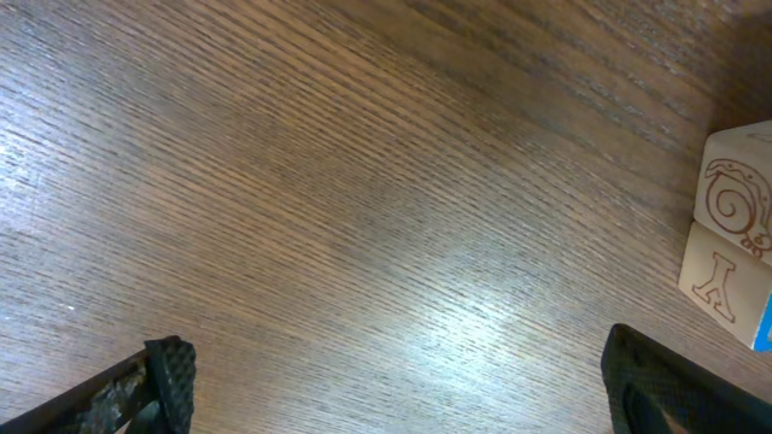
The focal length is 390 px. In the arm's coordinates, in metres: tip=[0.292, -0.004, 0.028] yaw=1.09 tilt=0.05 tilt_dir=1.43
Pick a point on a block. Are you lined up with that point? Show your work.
Block: pixel (725, 281)
Where the gripper would land: (377, 266)
Offset right in the picture ~ 0.107 m
Offset up in the picture ~ 0.003 m
Picture right, in the arm's axes = (cos(yaw), sin(yaw)) = (cos(1.09), sin(1.09)) = (0.462, 0.887)
Picture up, in the arm's axes = (-sin(yaw), cos(yaw)) = (-0.887, 0.462)
Move = offset right * picture right + offset up * picture up = 0.107 * (0.462, 0.887) + 0.003 * (-0.887, 0.462) = (0.047, 0.096) m
Target = tip + move = (0.292, -0.004) + (0.047, 0.096) = (0.339, 0.092) m
Distance to move = sqrt(0.047**2 + 0.096**2) = 0.107 m
Lined up (within 0.02 m)? 0.107 >= 0.02, so no
